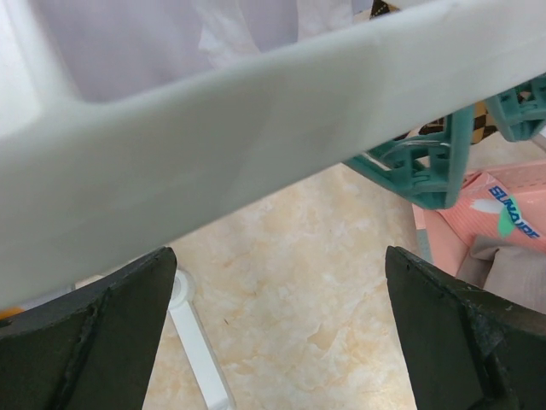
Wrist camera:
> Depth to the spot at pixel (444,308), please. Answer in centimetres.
9.4 cm
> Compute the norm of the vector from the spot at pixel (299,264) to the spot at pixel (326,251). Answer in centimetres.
4.2 cm
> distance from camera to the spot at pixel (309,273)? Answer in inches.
20.1 in
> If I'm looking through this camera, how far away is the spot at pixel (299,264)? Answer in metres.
0.518 m
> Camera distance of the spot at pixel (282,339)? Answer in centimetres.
49.0 cm
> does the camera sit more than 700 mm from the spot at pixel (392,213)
no
